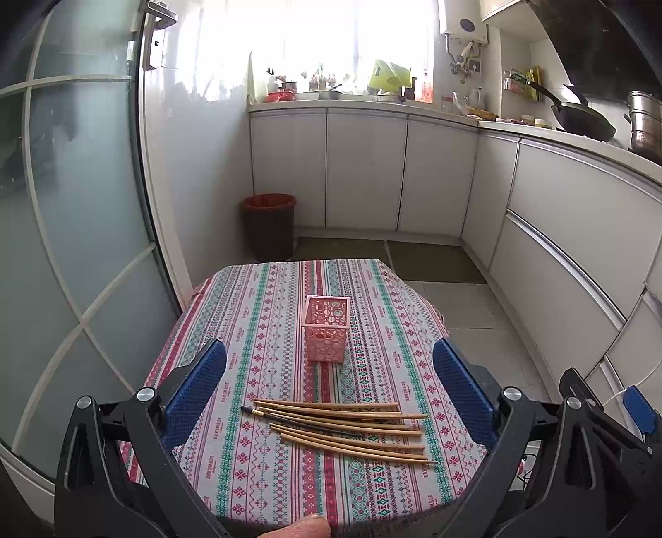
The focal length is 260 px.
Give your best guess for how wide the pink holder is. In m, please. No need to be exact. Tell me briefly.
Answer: I'd put it at 0.07 metres.
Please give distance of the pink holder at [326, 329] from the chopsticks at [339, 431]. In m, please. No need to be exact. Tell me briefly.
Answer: Roughly 0.17 metres.
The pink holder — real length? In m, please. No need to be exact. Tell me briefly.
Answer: Looks like 0.12 metres.
